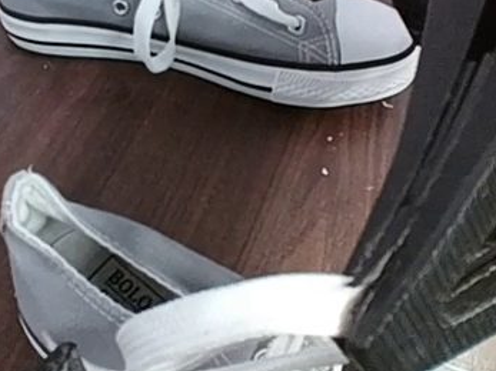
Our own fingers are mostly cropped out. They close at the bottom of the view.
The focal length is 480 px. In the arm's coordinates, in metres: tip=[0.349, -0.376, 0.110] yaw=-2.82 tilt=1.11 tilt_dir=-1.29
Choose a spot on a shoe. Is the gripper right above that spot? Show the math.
Shoe: at (162, 0)
Going straight down, the gripper lands at: (216, 370)
Gap right in the picture ~ -0.023 m
Gap up in the picture ~ 0.170 m
Picture right, in the arm's axes = (cos(yaw), sin(yaw)) = (cos(-2.82), sin(-2.82)) = (-0.949, -0.316)
Picture up, in the arm's axes = (-sin(yaw), cos(yaw)) = (0.316, -0.949)
Move = gap right * picture right + gap up * picture up = -0.023 * (-0.949, -0.316) + 0.170 * (0.316, -0.949) = (0.076, -0.154) m
Target = tip + move = (0.349, -0.376) + (0.076, -0.154) = (0.425, -0.530) m
Distance to move = sqrt(0.076**2 + (-0.154)**2) = 0.172 m
Lined up (within 0.02 m)? 0.172 >= 0.02, so no
